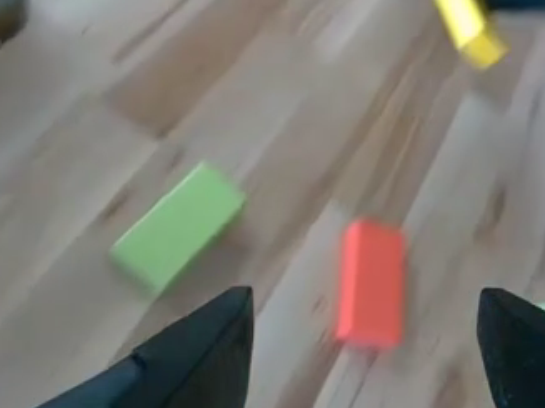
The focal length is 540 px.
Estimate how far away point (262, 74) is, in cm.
31.0
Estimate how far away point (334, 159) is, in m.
0.308
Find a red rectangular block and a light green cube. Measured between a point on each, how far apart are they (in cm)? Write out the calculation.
Red rectangular block: pixel (375, 248), depth ≈ 28.0 cm
Light green cube: pixel (179, 227), depth ≈ 24.4 cm
Difference in the image plane ≈ 9.3 cm
Depth difference = 28.0 - 24.4 = 3.6 cm
Distance = √(difference in the image plane² + depth difference²) = √(9.3² + 3.6²) = 10.0 cm
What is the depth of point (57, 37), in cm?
26.9
